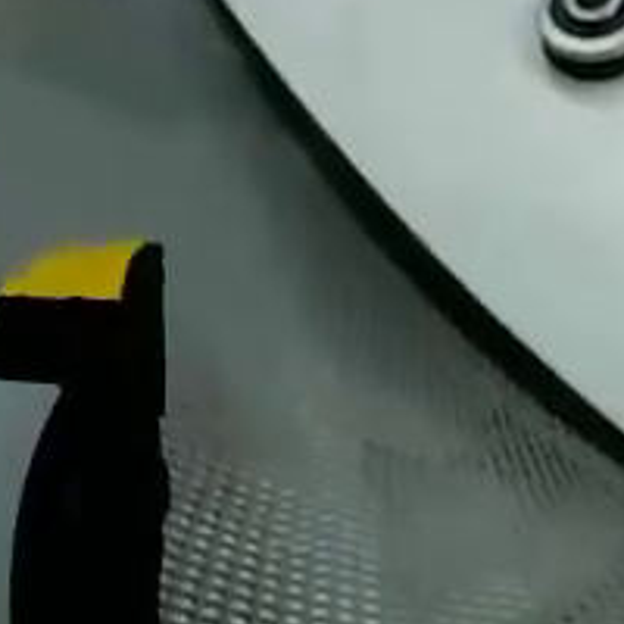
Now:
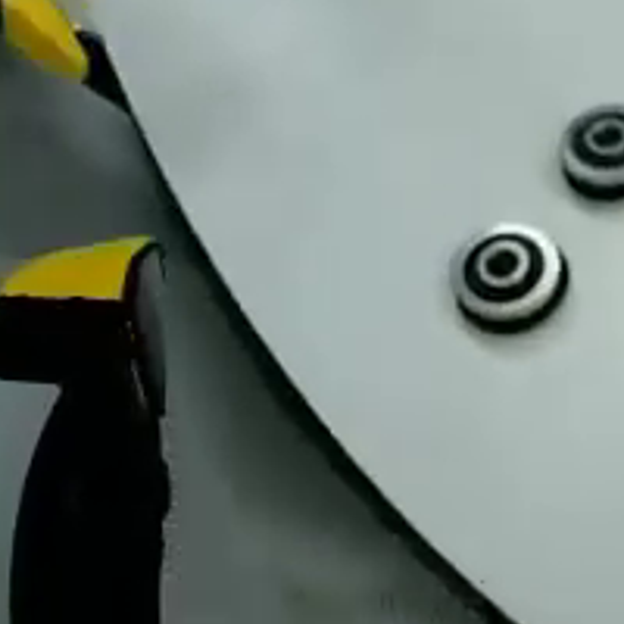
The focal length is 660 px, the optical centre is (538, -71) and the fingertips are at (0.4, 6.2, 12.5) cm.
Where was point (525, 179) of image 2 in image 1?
out of view
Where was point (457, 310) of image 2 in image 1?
[541, 52]
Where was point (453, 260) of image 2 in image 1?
out of view
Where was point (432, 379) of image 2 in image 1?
[515, 143]
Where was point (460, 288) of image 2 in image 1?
[544, 25]
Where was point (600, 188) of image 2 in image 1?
out of view
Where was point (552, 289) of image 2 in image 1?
out of view
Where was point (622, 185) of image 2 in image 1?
out of view
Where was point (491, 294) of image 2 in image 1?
[580, 30]
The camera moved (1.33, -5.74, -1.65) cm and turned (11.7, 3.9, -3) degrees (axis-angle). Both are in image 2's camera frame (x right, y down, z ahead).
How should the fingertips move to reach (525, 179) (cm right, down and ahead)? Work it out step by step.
Same point in image 1: out of view, so can't triangulate
Estimated depth ≈ 27.8 cm
Right of the camera ≈ -0.6 cm
Down from the camera ≈ 11.1 cm
Offset = (right, down, depth) - fingertips = (-0.6, 11.1, 27.8) - (0.4, 6.2, 12.5) = (-1.0, 4.9, 15.3) cm
Would closing now pinch that exact spot? no
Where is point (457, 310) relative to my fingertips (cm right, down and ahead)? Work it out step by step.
Same point in image 1: (541, 52)
Lens distortion: too large to triangulate
Estimated depth ≈ 22.6 cm
Right of the camera ≈ -3.2 cm
Down from the camera ≈ 14.9 cm
Offset = (right, down, depth) - fingertips = (-3.2, 14.9, 22.6) - (0.4, 6.2, 12.5) = (-3.6, 8.7, 10.1) cm
Would closing now pinch that exact spot? no
